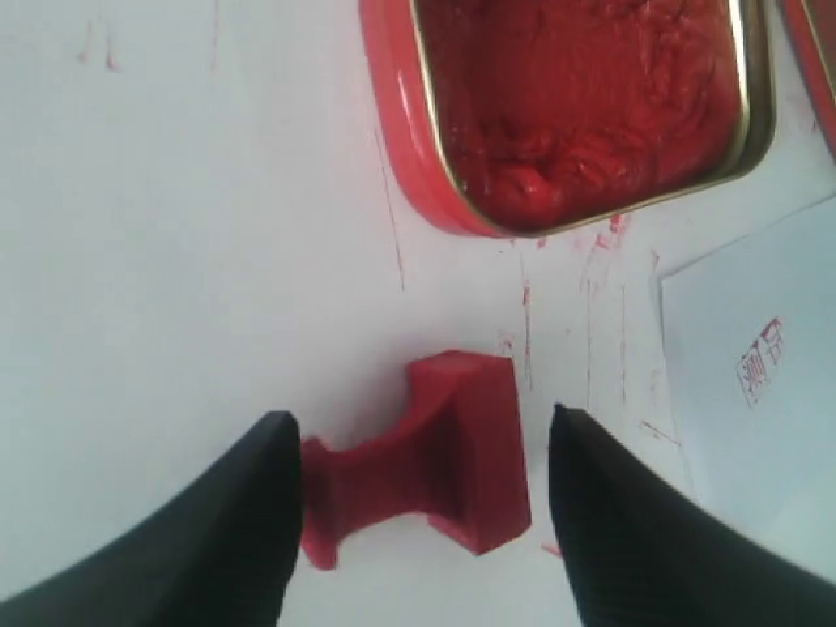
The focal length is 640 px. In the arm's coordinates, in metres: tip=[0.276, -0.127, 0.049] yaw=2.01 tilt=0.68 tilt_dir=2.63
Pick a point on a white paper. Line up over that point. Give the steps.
White paper: pixel (747, 312)
Where the gripper would land: (346, 425)
Offset right in the image ≈ 0.161 m
Offset up in the image ≈ 0.024 m
Image right, in the arm's axes = (cos(yaw), sin(yaw)) = (cos(2.01), sin(2.01)) = (-0.425, 0.905)
Image up, in the arm's axes = (-sin(yaw), cos(yaw)) = (-0.905, -0.425)
Move = offset right * image right + offset up * image up = 0.161 * (-0.425, 0.905) + 0.024 * (-0.905, -0.425) = (-0.090, 0.136) m
New position = tip + move = (0.276, -0.127) + (-0.090, 0.136) = (0.186, 0.009) m
Distance to move = sqrt((-0.090)^2 + 0.136^2) = 0.163 m
Lined up already (within 0.02 m)? 0.163 >= 0.02, so no
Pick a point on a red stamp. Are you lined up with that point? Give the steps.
Red stamp: pixel (755, 366)
Where the gripper would land: (346, 425)
Offset right in the image ≈ 0.166 m
Offset up in the image ≈ 0.004 m
Image right, in the arm's axes = (cos(yaw), sin(yaw)) = (cos(2.01), sin(2.01)) = (-0.425, 0.905)
Image up, in the arm's axes = (-sin(yaw), cos(yaw)) = (-0.905, -0.425)
Move = offset right * image right + offset up * image up = 0.166 * (-0.425, 0.905) + 0.004 * (-0.905, -0.425) = (-0.074, 0.149) m
New position = tip + move = (0.276, -0.127) + (-0.074, 0.149) = (0.202, 0.022) m
Distance to move = sqrt((-0.074)^2 + 0.149^2) = 0.166 m
Lined up (within 0.02 m)? 0.166 >= 0.02, so no
